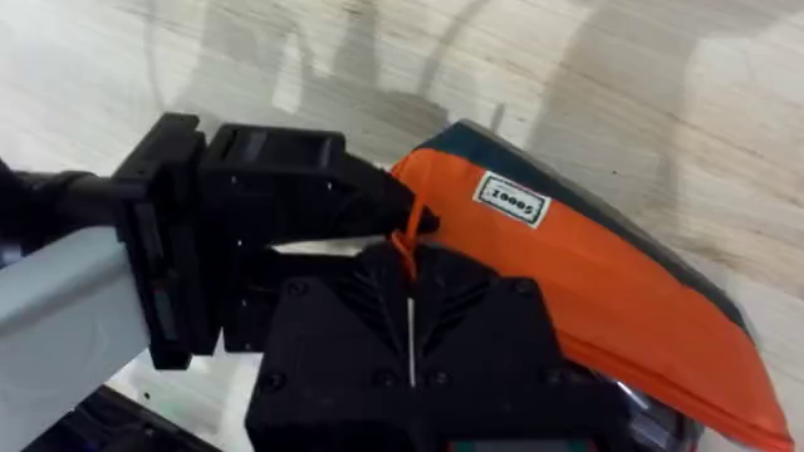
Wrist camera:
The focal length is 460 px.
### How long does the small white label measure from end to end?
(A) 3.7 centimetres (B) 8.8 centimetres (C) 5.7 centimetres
(A) 3.7 centimetres

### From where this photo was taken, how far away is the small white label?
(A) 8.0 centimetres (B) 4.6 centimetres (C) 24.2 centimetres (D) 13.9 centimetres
(C) 24.2 centimetres

